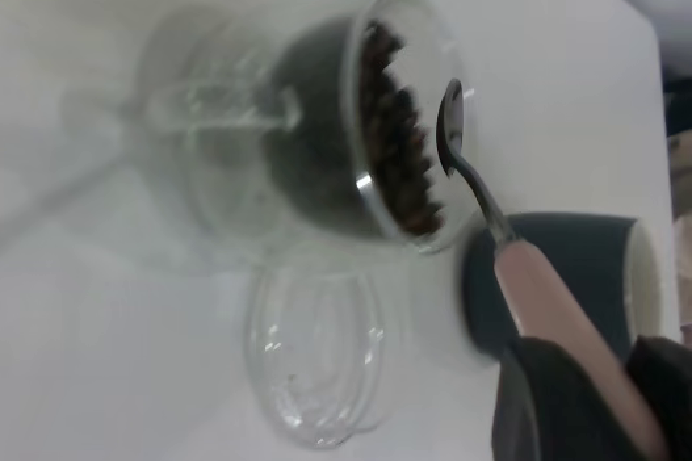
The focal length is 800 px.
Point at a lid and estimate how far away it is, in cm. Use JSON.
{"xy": [322, 340], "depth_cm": 34.9}
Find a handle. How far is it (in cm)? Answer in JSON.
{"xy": [188, 107], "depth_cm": 29.2}
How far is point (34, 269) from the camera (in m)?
0.23
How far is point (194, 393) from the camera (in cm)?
28.5
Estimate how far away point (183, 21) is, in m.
0.30
